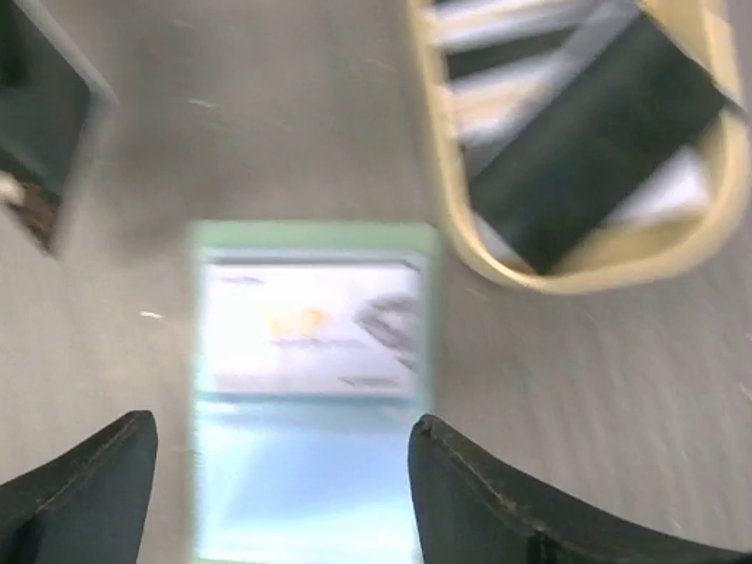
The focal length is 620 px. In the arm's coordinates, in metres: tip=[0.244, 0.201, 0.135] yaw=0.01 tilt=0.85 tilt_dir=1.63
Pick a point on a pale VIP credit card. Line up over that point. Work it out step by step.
Pale VIP credit card: pixel (312, 330)
Where the gripper would land: (295, 387)
Error right in the picture: about 0.007 m
Error up in the picture: about 0.024 m
Picture right, in the arm's axes = (cos(yaw), sin(yaw)) = (cos(0.01), sin(0.01)) = (1.000, 0.010)
Picture up, in the arm's axes = (-sin(yaw), cos(yaw)) = (-0.010, 1.000)
Move = error right * picture right + error up * picture up = 0.007 * (1.000, 0.010) + 0.024 * (-0.010, 1.000) = (0.007, 0.024) m
New position = tip + move = (0.244, 0.201) + (0.007, 0.024) = (0.251, 0.225) m
Distance to move = sqrt(0.007^2 + 0.024^2) = 0.025 m
Lined up before the move (within 0.02 m)? 0.025 >= 0.02, so no
